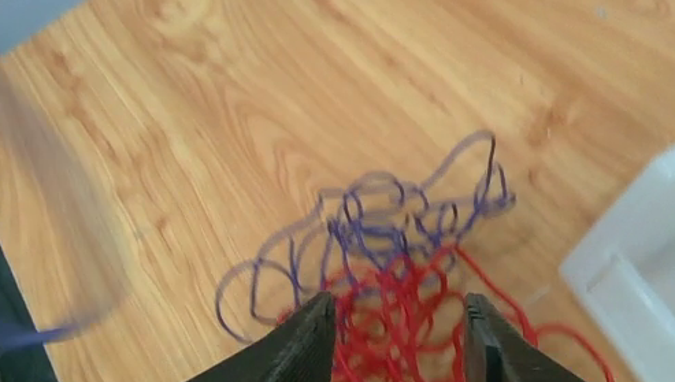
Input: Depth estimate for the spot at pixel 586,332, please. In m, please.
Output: 0.247m
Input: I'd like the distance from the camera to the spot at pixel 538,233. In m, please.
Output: 0.276m
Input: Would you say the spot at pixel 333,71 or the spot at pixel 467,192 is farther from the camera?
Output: The spot at pixel 333,71
